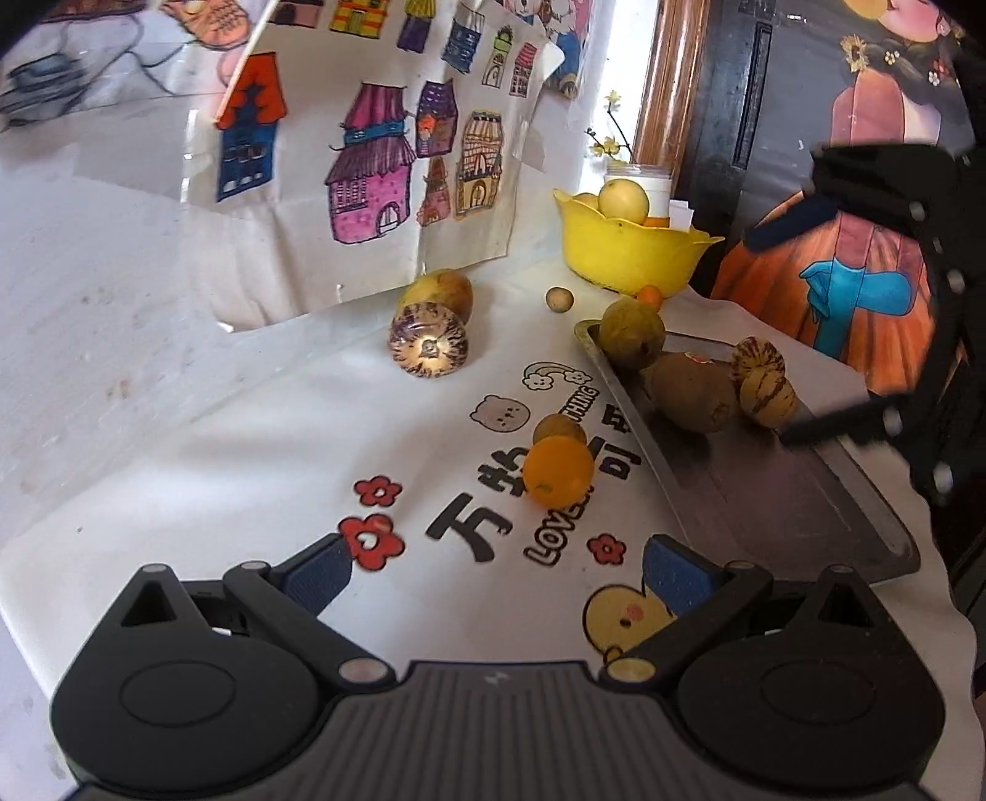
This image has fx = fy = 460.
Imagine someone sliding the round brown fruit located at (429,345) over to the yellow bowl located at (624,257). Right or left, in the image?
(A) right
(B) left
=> A
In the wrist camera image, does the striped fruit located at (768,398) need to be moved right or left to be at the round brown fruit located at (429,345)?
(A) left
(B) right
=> A
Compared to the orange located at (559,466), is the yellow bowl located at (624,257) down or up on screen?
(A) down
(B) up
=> B
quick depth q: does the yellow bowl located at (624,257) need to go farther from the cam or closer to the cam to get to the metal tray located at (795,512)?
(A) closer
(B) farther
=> A
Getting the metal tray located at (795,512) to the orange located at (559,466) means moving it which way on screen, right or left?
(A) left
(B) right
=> A
